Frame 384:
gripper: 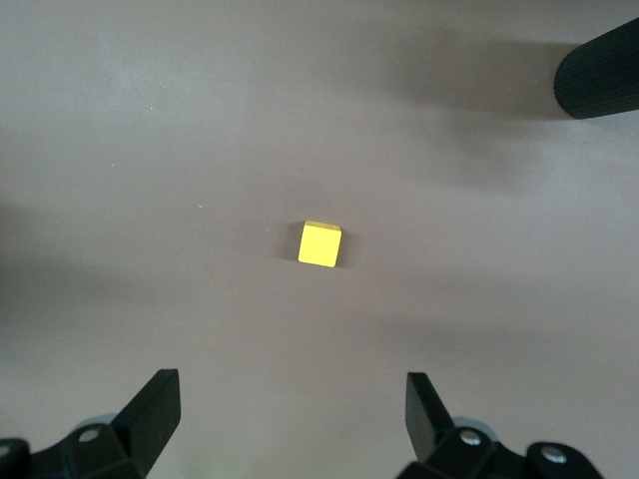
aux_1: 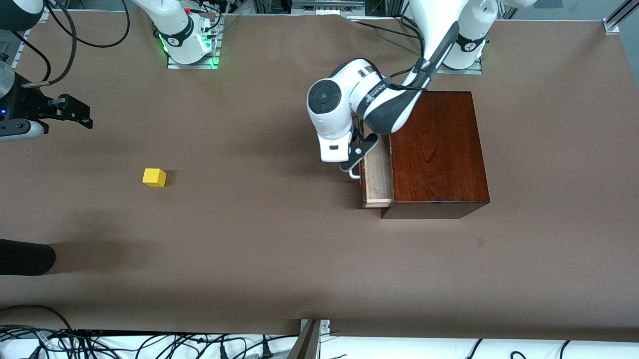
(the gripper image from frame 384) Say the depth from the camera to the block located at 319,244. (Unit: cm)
50.2 centimeters

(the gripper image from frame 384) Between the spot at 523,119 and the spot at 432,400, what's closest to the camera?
the spot at 432,400

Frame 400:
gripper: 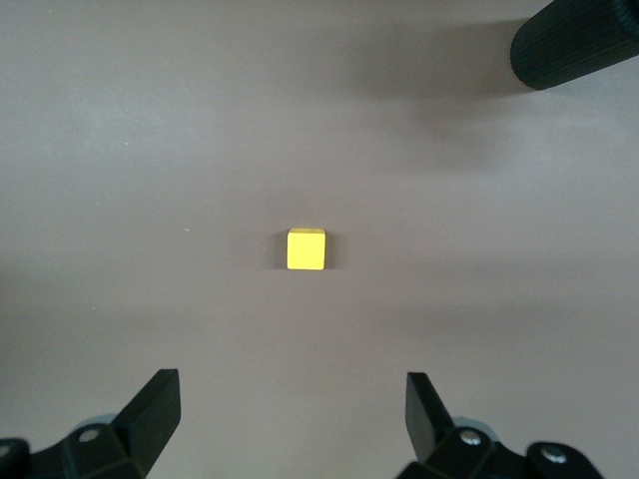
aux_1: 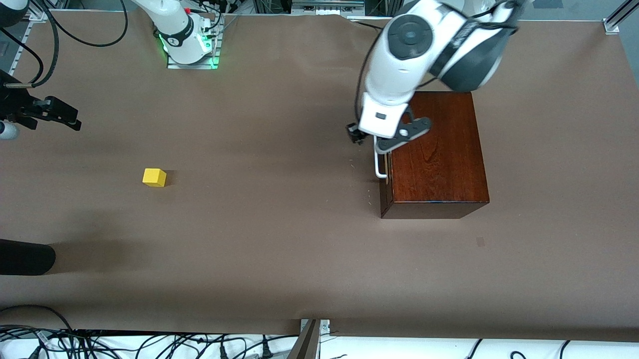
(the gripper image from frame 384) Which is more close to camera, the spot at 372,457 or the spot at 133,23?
the spot at 133,23

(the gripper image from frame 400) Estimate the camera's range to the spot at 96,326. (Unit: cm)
58.1 centimeters

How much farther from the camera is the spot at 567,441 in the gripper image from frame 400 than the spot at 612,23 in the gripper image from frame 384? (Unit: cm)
12.8 centimeters

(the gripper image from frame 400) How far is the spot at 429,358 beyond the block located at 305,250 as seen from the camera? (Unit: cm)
8.4 centimeters

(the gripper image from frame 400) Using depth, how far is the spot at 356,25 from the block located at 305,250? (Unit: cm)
30.9 centimeters

